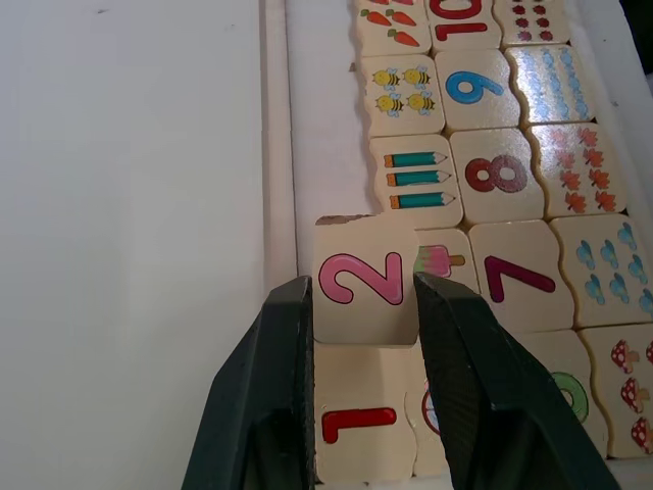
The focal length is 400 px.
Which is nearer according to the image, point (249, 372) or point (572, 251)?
point (249, 372)

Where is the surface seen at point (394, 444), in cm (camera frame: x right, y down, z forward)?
(1.9, 5.7, 11.3)

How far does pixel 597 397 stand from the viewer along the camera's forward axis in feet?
0.382

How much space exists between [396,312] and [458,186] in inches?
2.40

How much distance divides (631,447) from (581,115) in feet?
0.362

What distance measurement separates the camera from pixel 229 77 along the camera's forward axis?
0.160m

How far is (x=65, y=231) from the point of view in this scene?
0.460ft

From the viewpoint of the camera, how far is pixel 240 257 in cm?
13.7

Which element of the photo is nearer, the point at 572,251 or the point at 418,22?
the point at 572,251

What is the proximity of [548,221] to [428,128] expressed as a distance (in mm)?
52

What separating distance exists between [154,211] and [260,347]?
0.305 feet

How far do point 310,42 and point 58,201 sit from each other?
115mm

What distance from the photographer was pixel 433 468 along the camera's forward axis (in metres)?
0.111

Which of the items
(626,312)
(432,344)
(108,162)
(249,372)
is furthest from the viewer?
(108,162)

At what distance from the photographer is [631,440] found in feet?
0.372

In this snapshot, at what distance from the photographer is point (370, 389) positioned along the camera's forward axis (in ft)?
0.387

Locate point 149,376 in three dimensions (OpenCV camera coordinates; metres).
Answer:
(-0.056, 0.041, 0.125)

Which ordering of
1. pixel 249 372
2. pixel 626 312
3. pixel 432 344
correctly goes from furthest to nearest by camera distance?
1. pixel 626 312
2. pixel 432 344
3. pixel 249 372

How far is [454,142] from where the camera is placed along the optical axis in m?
0.143

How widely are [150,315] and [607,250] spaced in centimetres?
15.1

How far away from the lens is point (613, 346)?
12.1 cm

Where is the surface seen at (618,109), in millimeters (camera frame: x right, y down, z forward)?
(110, -51, 150)
